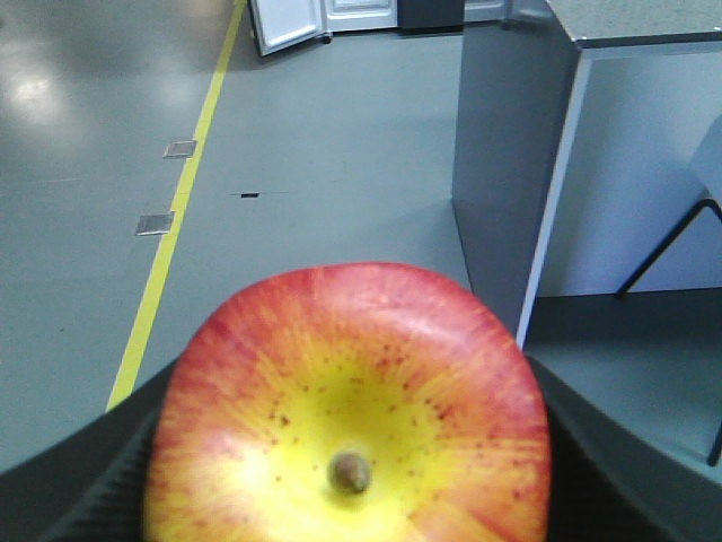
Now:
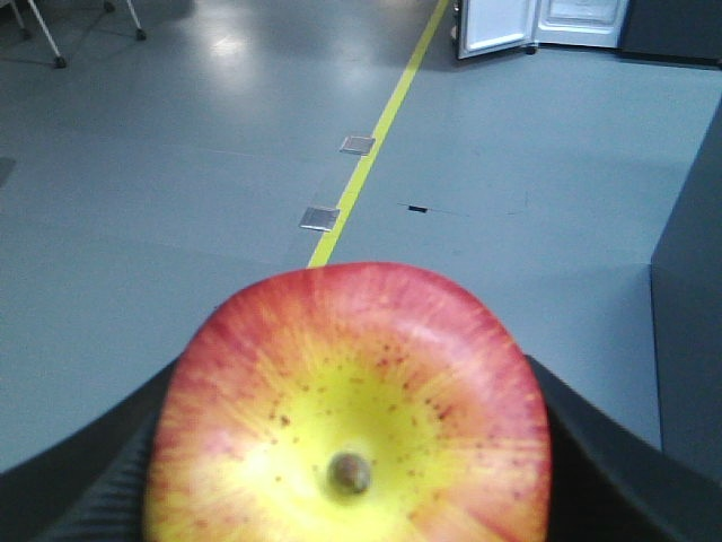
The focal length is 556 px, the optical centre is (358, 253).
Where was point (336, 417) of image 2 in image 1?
moved
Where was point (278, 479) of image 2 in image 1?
moved
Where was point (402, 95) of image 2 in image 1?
[215, 97]
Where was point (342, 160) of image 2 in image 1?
[168, 166]
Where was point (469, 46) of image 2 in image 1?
[269, 43]
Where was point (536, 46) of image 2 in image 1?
[330, 36]
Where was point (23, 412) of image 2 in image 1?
out of view
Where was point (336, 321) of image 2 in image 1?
moved
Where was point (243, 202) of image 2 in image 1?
[72, 225]
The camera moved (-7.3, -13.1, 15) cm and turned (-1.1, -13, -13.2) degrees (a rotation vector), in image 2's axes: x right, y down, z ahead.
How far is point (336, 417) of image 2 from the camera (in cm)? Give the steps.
In image 1: it moved, so can't triangulate
Depth by eye ≈ 9.1 cm
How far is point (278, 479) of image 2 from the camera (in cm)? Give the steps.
In image 1: it moved, so can't triangulate
Depth by eye ≈ 8.5 cm
